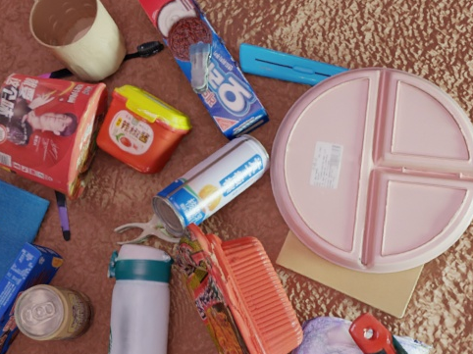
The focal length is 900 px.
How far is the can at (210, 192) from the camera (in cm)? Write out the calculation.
Edge pixels: (159, 222), (264, 147)
True span ≈ 14.2 cm
Apparent span = √((264 − 159)² + (222 − 147)²) = 129 px
Distance = focal length × true span ÷ apparent span = 900 × 14.2 ÷ 129 = 99.1 cm
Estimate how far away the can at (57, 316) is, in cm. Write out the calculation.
Edge pixels: (13, 312), (91, 312)
True span ≈ 8.6 cm
Apparent span = 91 − 13 = 78 px
Distance = focal length × true span ÷ apparent span = 900 × 8.6 ÷ 78 = 99.2 cm
